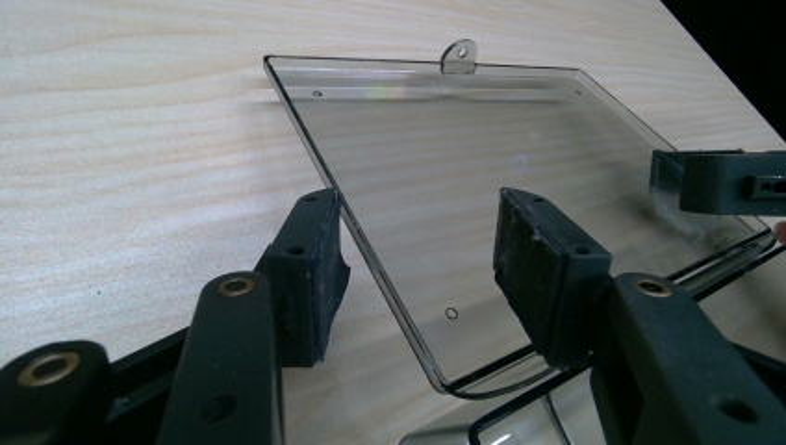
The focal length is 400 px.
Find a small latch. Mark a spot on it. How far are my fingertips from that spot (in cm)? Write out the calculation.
Where the fingertips would meet: at (428, 229), depth ~ 11.2 cm
Small latch: at (460, 56), depth ~ 20.4 cm
Forward = object depth - fingertip depth = 20.4 - 11.2 = 9.2 cm
Right of the fingertips ~ 2.4 cm
Down from the fingertips ~ -8.6 cm
Distance = sqrt(forward**2 + right**2 + down**2) = sqrt(9.2**2 + 2.4**2 + (-8.6)**2) = 12.8 cm
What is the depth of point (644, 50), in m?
0.353
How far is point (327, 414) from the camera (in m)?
0.108
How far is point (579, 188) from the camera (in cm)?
20.9
